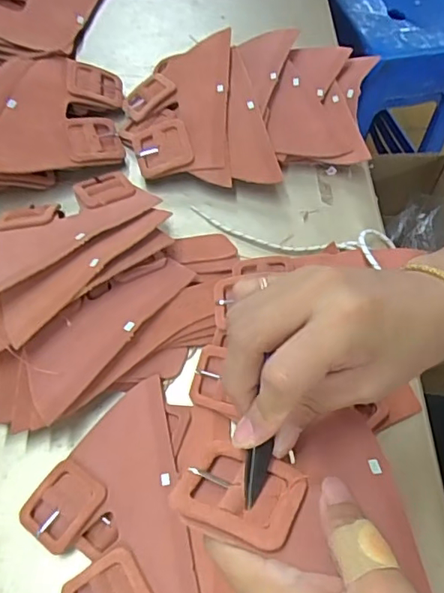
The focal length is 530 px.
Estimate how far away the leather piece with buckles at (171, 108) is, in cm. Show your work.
Edge pixels: (224, 29), (224, 188)
True span ~ 15.2 cm
Apparent span = 188 - 29 = 159 px
Depth = focal length * true span / apparent span = 530 * 15.2 / 159 = 50.7 cm
